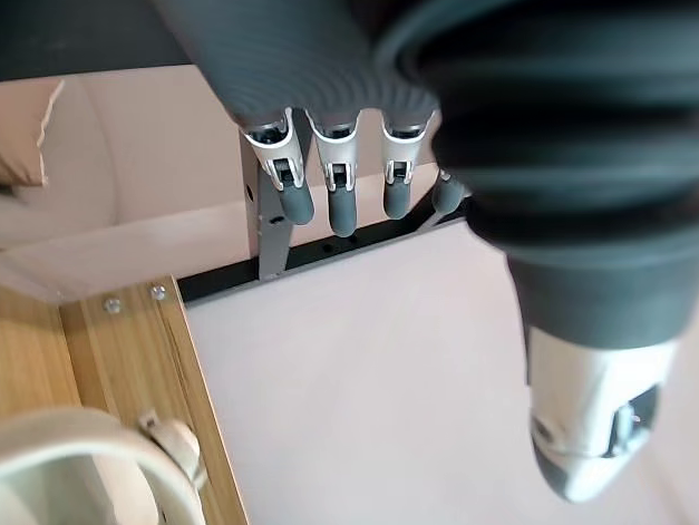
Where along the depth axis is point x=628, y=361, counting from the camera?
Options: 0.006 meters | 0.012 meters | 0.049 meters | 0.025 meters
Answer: 0.049 meters
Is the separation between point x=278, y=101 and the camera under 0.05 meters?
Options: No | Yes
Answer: No
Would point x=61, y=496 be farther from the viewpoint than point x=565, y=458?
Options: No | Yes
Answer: Yes
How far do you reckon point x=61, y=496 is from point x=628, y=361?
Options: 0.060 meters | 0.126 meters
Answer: 0.126 meters
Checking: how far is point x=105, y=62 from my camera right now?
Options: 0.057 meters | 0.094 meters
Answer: 0.094 meters
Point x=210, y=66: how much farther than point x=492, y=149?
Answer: 0.023 meters
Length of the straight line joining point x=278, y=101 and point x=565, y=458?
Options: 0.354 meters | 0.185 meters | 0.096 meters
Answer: 0.096 meters
